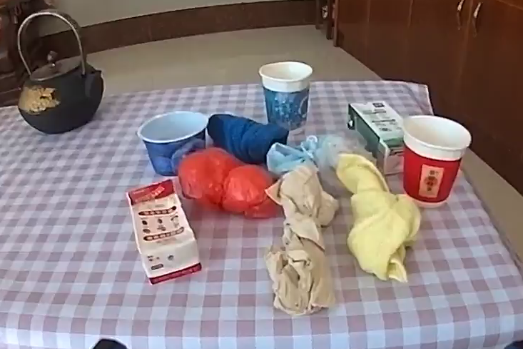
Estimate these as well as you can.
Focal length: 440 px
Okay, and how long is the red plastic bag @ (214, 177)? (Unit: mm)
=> 103 millimetres or so.
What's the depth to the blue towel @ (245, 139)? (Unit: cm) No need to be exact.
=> About 49 centimetres from the camera.
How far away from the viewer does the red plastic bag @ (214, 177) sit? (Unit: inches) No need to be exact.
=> About 16 inches.
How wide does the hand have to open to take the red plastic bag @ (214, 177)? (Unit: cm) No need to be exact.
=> About 5 centimetres, judging by the image.
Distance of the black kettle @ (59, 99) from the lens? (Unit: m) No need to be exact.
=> Roughly 0.55 metres from the viewpoint.
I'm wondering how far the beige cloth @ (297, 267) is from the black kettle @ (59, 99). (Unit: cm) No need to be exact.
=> About 46 centimetres, straight-line.
